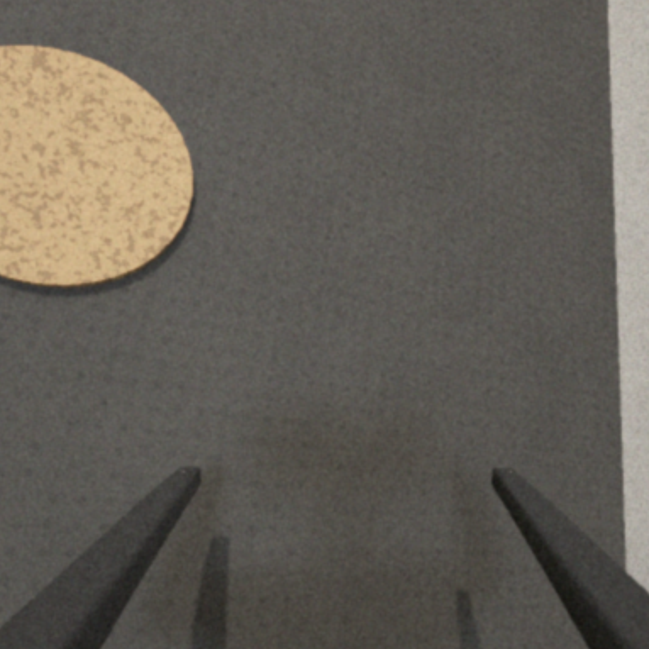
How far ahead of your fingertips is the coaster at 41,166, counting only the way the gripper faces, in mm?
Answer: Estimated 48 millimetres.
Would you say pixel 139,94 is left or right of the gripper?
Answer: I'd say left.
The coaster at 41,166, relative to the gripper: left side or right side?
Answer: That's left.
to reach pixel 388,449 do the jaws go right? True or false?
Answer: true
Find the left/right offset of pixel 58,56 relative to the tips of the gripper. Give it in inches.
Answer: It's 4.4 inches left.
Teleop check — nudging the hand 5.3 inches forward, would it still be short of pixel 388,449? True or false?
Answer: false
